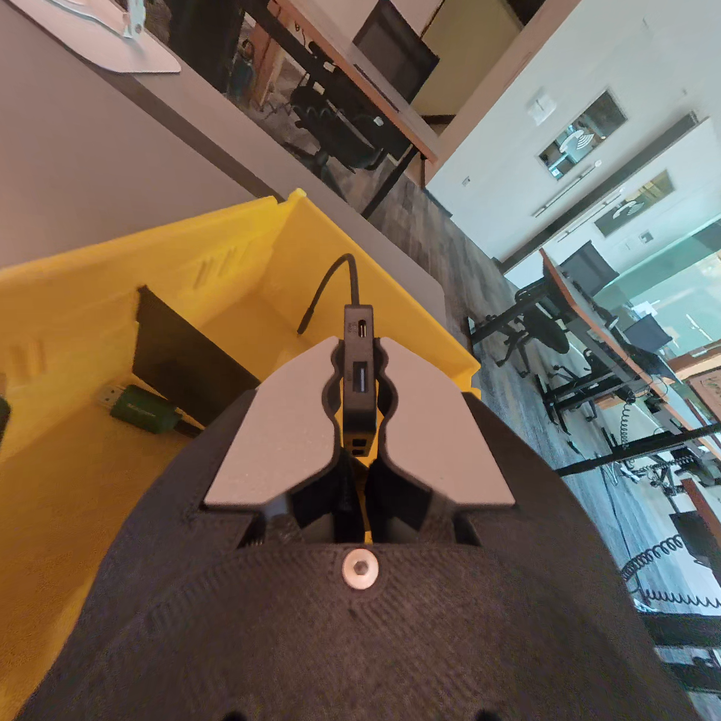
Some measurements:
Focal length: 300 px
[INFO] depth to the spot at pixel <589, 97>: 10.9 feet
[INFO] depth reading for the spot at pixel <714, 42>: 9.6 feet
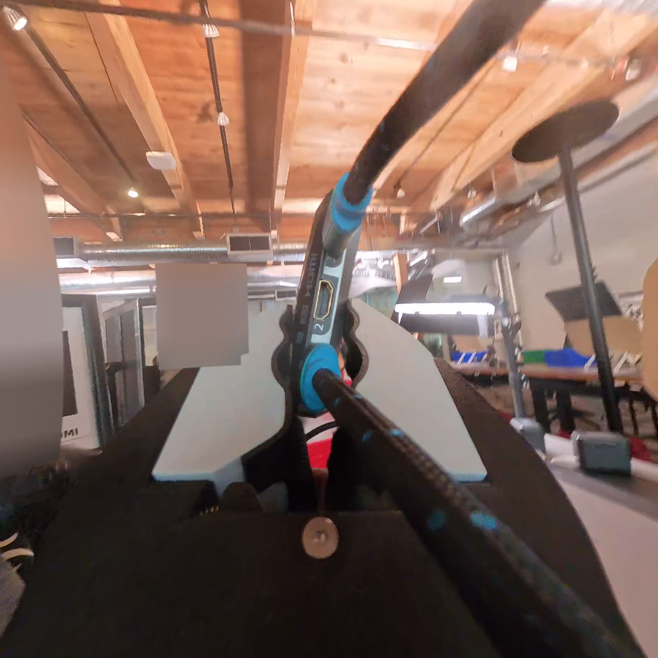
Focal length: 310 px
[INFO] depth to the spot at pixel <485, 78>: 10.0 feet
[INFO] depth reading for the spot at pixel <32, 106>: 8.9 feet
